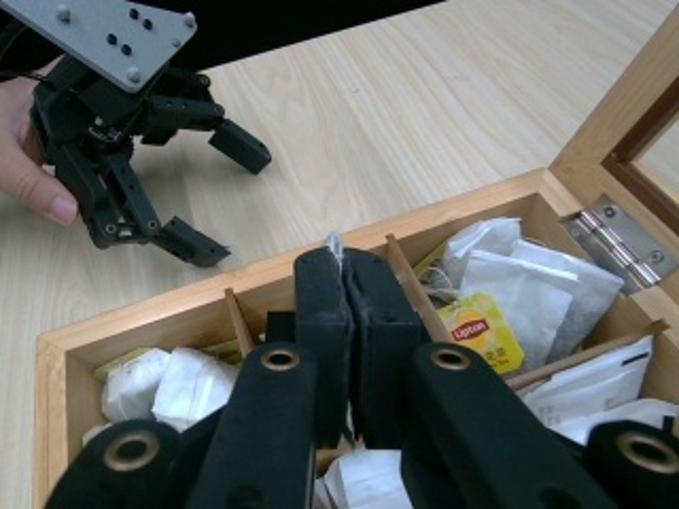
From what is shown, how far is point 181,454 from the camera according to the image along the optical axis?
56mm

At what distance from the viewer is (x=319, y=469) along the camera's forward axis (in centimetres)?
15.4

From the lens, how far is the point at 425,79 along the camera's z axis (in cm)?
37.2

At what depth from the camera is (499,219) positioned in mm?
198

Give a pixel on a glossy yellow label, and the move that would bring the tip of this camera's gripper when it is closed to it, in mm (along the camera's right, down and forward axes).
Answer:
(482, 329), offset (56, 23, 70)

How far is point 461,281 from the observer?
18.8cm

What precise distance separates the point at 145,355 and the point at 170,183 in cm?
16.6

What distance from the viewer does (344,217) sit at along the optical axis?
29.5 cm

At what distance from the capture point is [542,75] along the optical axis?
14.51 inches

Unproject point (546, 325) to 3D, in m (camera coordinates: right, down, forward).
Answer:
(0.078, 0.027, 0.182)

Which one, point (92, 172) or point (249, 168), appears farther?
point (249, 168)

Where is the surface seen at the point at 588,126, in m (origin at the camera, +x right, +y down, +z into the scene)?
(0.101, -0.052, 0.197)

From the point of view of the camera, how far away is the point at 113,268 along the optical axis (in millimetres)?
282

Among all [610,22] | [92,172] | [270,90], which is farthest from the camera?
[610,22]

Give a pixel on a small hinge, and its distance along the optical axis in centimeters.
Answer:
(620, 244), 18.7 centimeters

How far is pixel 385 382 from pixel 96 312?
23.9cm

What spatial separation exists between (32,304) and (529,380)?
0.902 ft

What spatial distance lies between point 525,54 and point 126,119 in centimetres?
31.5

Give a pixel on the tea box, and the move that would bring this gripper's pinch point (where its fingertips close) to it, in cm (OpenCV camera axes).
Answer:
[166,308], offset (-6.7, 1.5, 6.7)

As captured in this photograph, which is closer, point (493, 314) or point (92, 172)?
point (493, 314)
